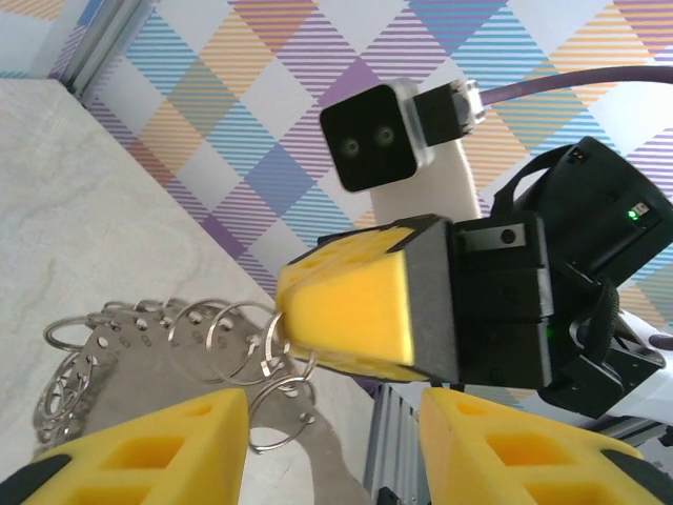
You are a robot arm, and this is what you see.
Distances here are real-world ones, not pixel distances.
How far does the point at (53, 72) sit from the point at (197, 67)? I get 21.6 centimetres.
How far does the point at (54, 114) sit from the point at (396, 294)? I get 62.2 centimetres.
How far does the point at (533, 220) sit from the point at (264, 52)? I get 55.7 centimetres.
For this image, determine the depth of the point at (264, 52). Looks like 60.5 centimetres.
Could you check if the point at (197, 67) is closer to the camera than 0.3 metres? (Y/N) N.
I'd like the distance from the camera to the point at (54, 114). Roughly 55.6 centimetres.
